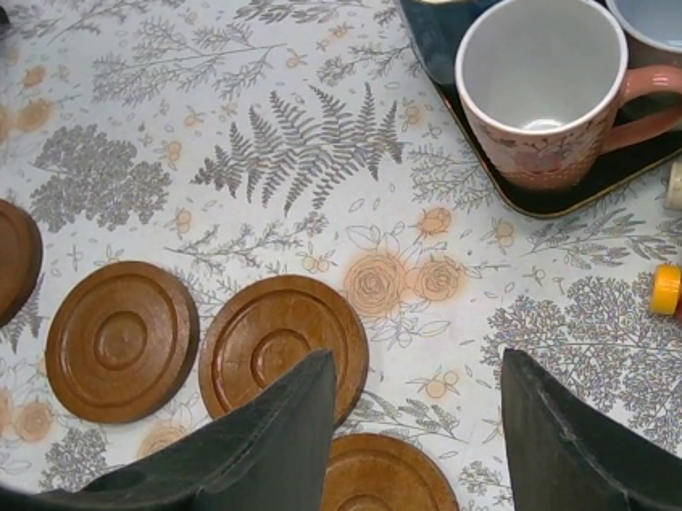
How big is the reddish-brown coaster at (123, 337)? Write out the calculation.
Real size ≈ 10.6 cm
Edges: (85, 417), (158, 270)
Apparent size = √((158 − 85)² + (417 − 270)²) = 164 px
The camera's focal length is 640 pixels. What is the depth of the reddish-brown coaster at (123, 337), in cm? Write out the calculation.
Distance from the camera = focal length × real size ÷ apparent size = 640 × 10.6 ÷ 164 = 41.4 cm
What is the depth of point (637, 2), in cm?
33.1
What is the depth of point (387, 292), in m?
0.398
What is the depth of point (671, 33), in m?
0.351
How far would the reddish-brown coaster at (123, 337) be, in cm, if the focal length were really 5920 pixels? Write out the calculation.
Distance from the camera = focal length × real size ÷ apparent size = 5920 × 10.6 ÷ 164 = 382.6 cm
